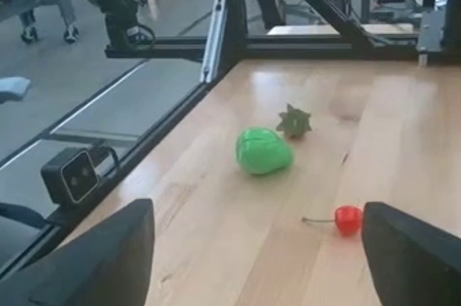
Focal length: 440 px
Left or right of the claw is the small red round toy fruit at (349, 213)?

Right

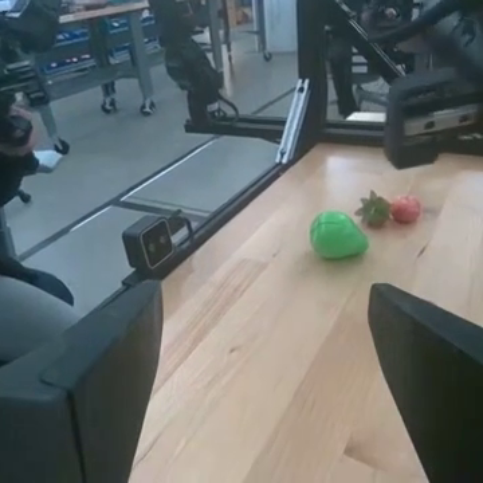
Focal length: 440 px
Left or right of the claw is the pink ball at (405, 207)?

Right

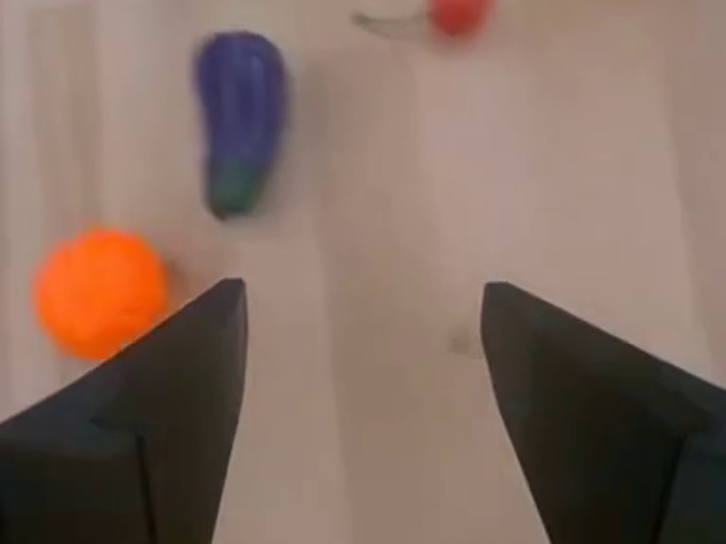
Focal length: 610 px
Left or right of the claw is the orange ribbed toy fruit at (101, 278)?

Left

